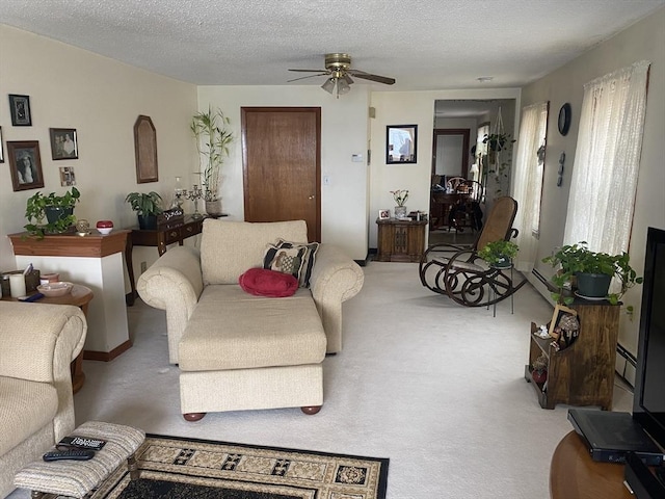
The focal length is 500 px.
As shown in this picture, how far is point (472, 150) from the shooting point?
35.7 feet

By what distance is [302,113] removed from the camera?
20.1ft

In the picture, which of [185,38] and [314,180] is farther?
[314,180]

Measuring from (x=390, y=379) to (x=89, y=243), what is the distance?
6.90ft

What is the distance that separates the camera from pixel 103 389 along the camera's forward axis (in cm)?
302

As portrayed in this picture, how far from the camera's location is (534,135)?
18.1ft

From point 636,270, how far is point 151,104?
175 inches

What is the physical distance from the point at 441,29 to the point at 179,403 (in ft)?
9.36

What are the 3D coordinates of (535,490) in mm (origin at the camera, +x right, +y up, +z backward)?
(852, -1009, -2113)

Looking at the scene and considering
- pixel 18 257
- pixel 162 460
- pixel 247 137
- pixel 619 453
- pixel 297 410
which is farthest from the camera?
pixel 247 137

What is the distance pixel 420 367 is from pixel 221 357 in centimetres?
141

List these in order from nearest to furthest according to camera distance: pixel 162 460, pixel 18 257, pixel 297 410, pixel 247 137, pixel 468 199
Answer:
pixel 162 460 → pixel 297 410 → pixel 18 257 → pixel 247 137 → pixel 468 199

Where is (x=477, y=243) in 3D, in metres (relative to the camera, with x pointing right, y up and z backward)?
(1.46, 0.06, -5.08)

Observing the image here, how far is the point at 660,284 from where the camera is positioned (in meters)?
1.40

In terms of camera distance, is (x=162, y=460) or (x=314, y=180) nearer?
(x=162, y=460)

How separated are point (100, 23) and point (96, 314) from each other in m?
1.87

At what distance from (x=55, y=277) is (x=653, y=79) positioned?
3796mm

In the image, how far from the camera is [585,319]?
2.69 meters

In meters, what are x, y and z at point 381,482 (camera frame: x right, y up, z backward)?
(0.21, -1.00, -2.16)

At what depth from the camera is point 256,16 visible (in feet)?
9.84

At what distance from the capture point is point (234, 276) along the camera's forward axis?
3691mm

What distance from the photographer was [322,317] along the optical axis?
3330mm

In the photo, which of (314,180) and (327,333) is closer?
(327,333)
